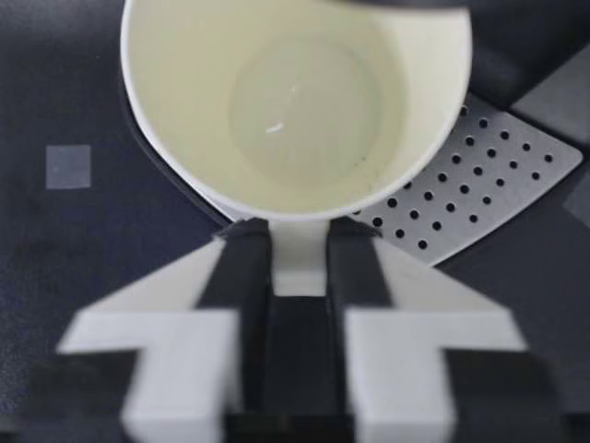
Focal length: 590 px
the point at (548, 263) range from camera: 10 inches.
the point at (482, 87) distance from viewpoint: 9 inches.
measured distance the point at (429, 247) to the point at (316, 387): 3 inches.
